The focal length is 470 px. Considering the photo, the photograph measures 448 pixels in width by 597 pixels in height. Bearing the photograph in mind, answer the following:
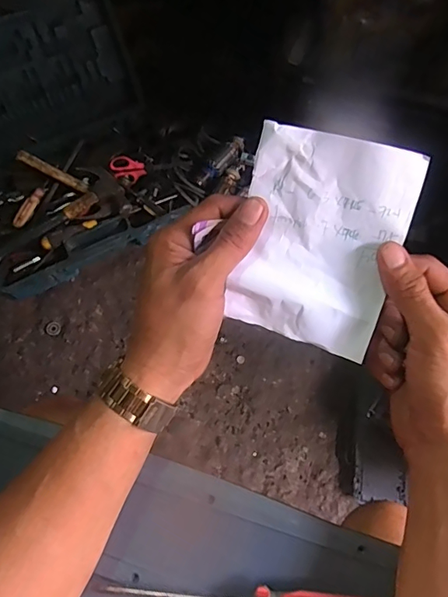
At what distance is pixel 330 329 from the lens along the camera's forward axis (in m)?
0.30

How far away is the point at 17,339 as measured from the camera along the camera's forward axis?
891 millimetres

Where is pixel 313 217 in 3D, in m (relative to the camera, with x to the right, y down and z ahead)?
(0.056, -0.051, 0.293)

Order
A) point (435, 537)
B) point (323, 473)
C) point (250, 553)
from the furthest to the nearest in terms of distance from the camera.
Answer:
point (323, 473)
point (250, 553)
point (435, 537)

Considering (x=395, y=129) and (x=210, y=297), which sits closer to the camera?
(x=210, y=297)

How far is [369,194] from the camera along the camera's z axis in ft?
0.92

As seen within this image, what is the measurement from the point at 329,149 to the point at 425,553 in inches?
9.38

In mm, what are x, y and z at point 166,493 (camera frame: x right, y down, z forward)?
(-40, 137, 329)

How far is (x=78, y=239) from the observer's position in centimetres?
91.7

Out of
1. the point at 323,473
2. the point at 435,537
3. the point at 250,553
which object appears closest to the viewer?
the point at 435,537

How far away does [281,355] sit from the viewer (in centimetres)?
85.3

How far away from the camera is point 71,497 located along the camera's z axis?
0.28 metres

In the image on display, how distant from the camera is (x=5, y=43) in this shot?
2.902 feet

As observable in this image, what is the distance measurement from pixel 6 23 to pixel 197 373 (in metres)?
0.88

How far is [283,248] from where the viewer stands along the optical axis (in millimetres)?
304

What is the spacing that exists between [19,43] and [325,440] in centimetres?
91.9

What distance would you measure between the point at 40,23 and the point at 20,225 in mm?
384

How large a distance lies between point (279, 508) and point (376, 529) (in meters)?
0.08

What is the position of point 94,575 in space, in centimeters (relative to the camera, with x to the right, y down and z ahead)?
(-8.7, 18.6, 31.6)

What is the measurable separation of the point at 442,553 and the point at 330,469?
518 millimetres

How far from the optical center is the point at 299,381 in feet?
2.71

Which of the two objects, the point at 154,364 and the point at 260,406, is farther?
the point at 260,406

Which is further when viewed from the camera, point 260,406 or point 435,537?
point 260,406
